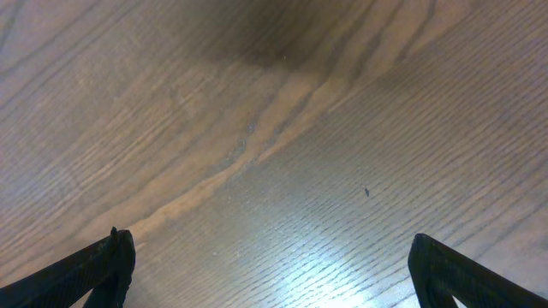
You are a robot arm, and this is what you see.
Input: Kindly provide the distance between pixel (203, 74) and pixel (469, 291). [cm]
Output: 24.0 cm
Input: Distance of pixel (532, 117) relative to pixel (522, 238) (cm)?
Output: 9.2 cm
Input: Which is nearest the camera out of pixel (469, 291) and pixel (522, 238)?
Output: pixel (469, 291)
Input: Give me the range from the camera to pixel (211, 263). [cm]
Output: 26.1 cm
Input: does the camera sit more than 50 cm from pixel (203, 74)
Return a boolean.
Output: false
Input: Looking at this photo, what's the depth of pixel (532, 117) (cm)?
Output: 20.5 cm
